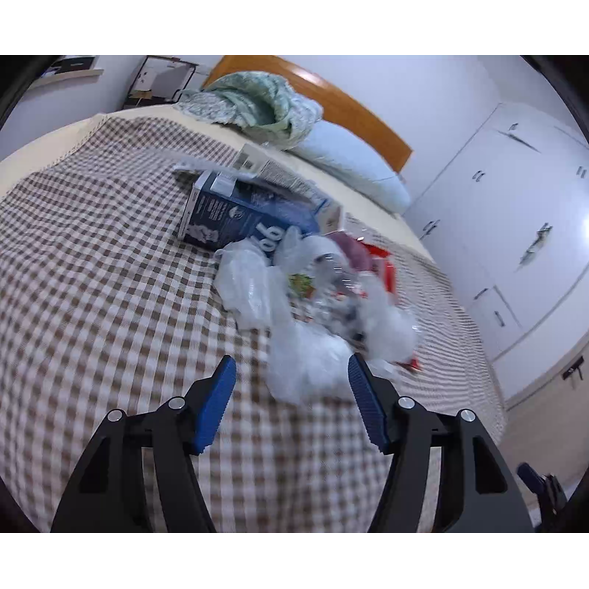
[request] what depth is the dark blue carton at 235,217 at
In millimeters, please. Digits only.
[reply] 172
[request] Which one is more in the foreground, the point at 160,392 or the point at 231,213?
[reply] point at 160,392
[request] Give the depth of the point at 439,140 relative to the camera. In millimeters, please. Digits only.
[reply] 1328
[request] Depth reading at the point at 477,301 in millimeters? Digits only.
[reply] 1151
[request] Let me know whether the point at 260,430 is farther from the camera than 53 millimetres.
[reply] yep
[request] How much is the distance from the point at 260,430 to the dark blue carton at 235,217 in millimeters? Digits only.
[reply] 159
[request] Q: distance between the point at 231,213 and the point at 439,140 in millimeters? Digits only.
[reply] 2289
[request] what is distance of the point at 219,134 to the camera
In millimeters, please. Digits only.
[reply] 565
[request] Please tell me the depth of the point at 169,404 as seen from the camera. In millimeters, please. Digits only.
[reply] 66
